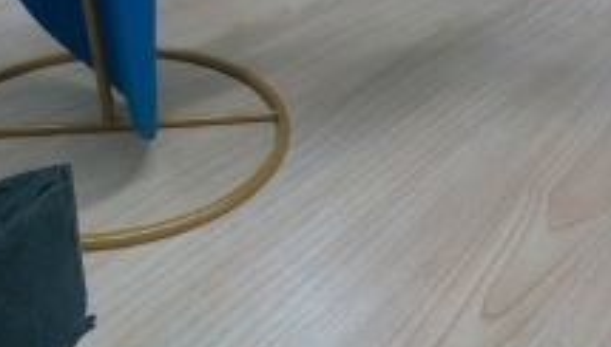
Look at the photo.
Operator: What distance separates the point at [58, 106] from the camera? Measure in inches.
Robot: 11.4 inches.
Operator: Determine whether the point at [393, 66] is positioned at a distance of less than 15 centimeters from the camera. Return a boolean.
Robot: False
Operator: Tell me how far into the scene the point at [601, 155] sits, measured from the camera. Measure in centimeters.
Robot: 27.9 centimeters.
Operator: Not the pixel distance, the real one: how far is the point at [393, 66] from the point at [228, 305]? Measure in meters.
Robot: 0.195 meters.
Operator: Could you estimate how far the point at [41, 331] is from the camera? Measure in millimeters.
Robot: 81 millimeters.
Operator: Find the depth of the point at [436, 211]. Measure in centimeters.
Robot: 23.9 centimeters.
